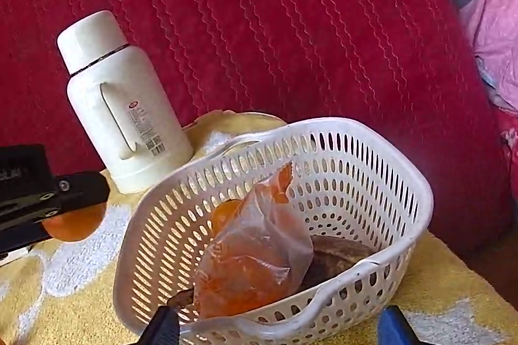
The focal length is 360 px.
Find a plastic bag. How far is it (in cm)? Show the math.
Position in the image: (257, 258)
Opposite edges: (202, 254), (306, 227)
Size in pixels = √((306 - 202)² + (254 - 227)²) = 107 px
True size ≈ 5.4 cm
Depth = focal length · true size / size in pixels = 360 · 5.4 / 107 = 18.2 cm
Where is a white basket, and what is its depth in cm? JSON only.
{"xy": [355, 187], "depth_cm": 25.1}
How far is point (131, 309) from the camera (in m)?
0.162
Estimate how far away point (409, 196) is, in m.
0.175
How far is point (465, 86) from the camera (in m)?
0.894
